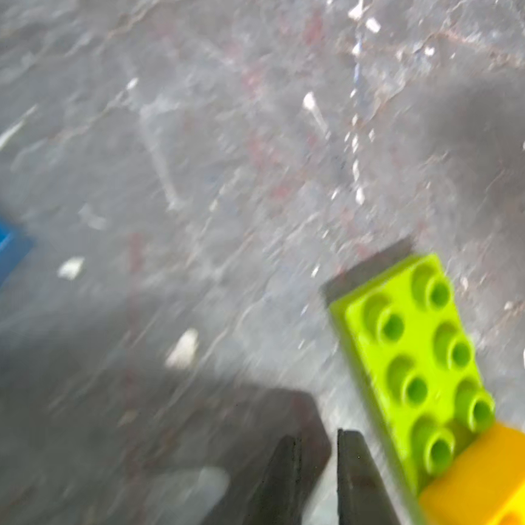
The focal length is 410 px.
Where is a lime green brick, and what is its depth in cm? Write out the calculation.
Position in the image: (400, 327)
Endpoints: (380, 275), (459, 453)
Size in the image = sqrt((459 - 380)**2 + (453 - 275)**2) = 195 px
Real size ~ 4.7 cm
Distance from the camera = focal length * real size / size in the image = 410 * 4.7 / 195 = 9.9 cm
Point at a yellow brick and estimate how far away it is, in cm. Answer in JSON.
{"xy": [505, 499], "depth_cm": 8.9}
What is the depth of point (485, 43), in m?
0.14
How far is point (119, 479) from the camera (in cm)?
8.1
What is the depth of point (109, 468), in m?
0.08
